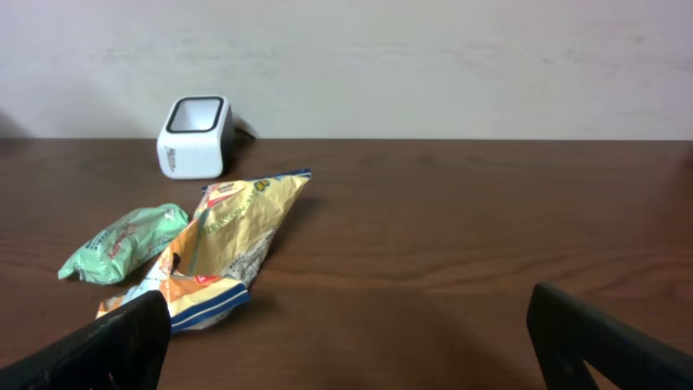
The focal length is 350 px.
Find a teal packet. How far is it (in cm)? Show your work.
Position in the image: (138, 236)
Opposite edges: (107, 226), (137, 266)
Size in pixels = sqrt((137 - 107)^2 + (266 - 226)^2) = 50 px
Actual size ≈ 4.9 cm
Distance from the camera = focal length * actual size / size in pixels = 350 * 4.9 / 50 = 34.3 cm
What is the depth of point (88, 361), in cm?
6.1
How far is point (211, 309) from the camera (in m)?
0.251
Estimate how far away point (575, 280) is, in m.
0.316
